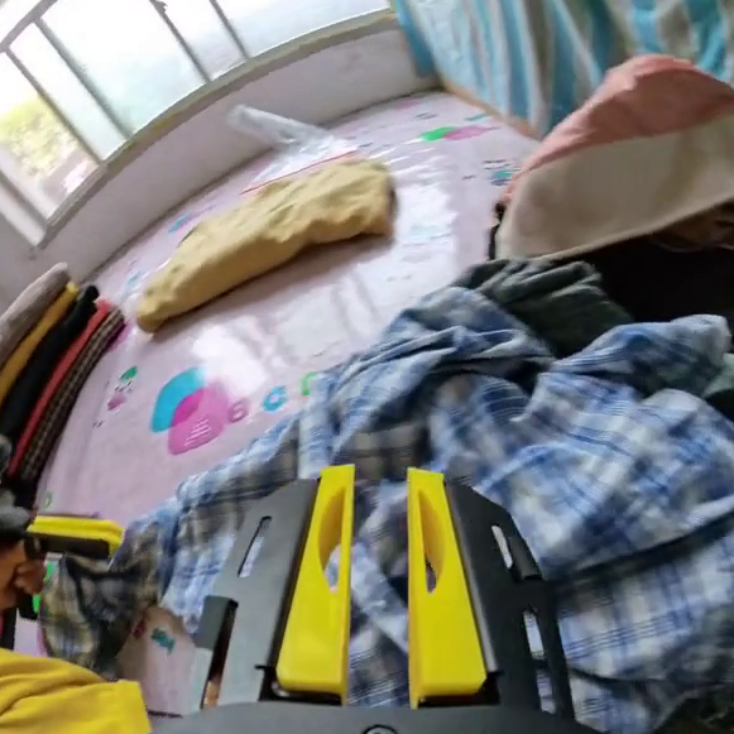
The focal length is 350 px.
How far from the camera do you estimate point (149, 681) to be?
0.868 feet

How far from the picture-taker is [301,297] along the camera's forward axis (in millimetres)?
636

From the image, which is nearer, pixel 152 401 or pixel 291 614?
pixel 291 614

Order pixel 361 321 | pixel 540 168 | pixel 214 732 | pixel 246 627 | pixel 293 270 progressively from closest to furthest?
pixel 214 732 < pixel 246 627 < pixel 540 168 < pixel 361 321 < pixel 293 270

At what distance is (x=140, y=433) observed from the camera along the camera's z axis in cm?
58.3

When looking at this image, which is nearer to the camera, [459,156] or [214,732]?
[214,732]

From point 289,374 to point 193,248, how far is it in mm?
581

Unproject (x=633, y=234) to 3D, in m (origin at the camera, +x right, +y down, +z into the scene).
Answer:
(0.243, -0.142, 0.275)

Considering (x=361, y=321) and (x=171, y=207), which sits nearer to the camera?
(x=361, y=321)

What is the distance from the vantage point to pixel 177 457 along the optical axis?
496mm

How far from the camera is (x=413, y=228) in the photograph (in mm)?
665

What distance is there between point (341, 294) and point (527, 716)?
0.592 m

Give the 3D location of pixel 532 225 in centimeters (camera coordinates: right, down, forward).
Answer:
(17.1, -15.9, 35.1)

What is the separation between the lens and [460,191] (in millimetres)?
717

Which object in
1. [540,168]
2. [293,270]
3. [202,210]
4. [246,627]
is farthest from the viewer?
[202,210]

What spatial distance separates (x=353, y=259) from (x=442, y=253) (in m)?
0.167

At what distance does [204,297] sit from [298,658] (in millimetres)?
813

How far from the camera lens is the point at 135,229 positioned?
6.130 ft

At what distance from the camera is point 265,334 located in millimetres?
605

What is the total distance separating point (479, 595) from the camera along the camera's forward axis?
62 millimetres

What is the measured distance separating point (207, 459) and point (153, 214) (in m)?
2.015

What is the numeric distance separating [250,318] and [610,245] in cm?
57.7

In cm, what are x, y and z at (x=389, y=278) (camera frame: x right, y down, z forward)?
(3.6, -14.5, 57.9)
